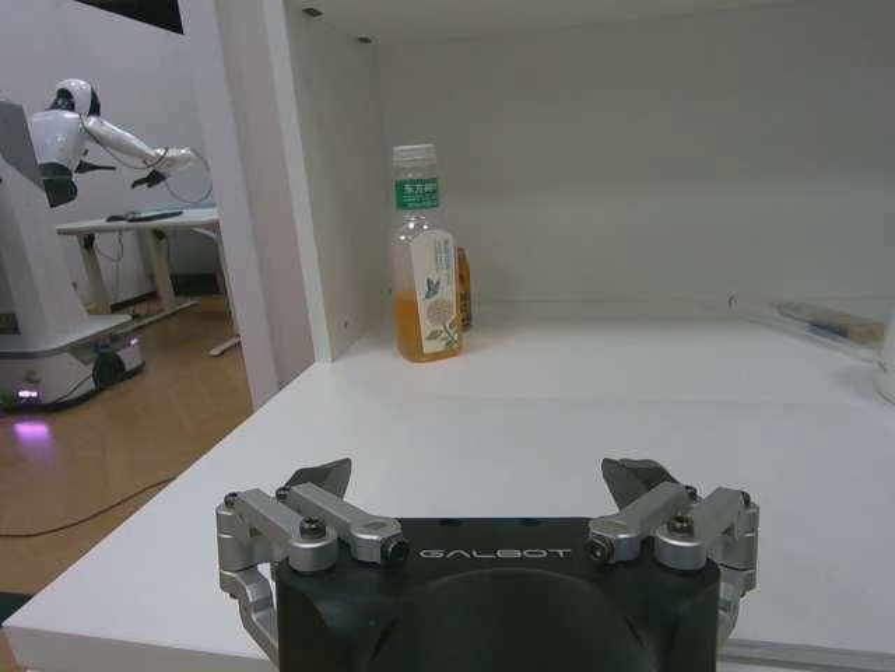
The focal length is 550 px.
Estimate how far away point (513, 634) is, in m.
0.11
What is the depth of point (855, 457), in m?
0.33
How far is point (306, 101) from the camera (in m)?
0.50
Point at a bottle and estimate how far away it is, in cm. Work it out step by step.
Position in the image: (424, 252)
Edge pixels: (414, 146), (430, 360)
Apparent span = √((430 - 414)² + (360 - 146)²) = 215 px
Actual span ≈ 20.0 cm
Depth = focal length · actual span / apparent span = 550 · 20.0 / 215 = 51.2 cm
